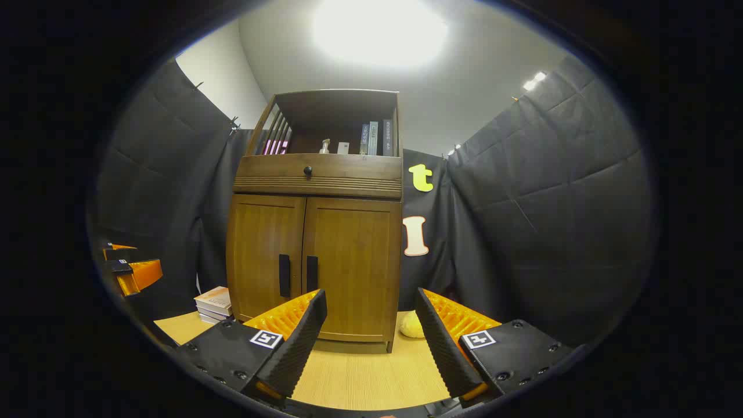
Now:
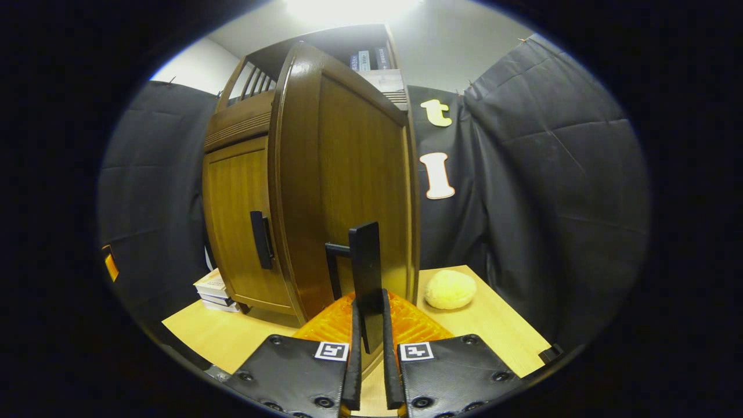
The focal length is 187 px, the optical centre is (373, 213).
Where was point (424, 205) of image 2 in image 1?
[403, 259]
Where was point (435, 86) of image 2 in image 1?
[424, 150]
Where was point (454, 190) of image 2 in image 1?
[428, 249]
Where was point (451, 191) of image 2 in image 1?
[426, 250]
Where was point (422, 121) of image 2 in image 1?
[408, 185]
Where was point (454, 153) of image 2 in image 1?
[431, 216]
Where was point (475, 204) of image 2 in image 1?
[445, 261]
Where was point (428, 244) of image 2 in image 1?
[404, 292]
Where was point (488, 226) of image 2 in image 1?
[455, 278]
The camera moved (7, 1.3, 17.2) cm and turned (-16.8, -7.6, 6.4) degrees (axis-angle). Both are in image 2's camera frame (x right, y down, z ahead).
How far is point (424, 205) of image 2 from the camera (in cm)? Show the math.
In image 1: (403, 259)
Lens distortion: too large to triangulate
Depth ~ 114.2 cm
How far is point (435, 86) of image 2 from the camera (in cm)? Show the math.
In image 1: (424, 150)
Lens distortion: too large to triangulate
Depth ~ 115.7 cm
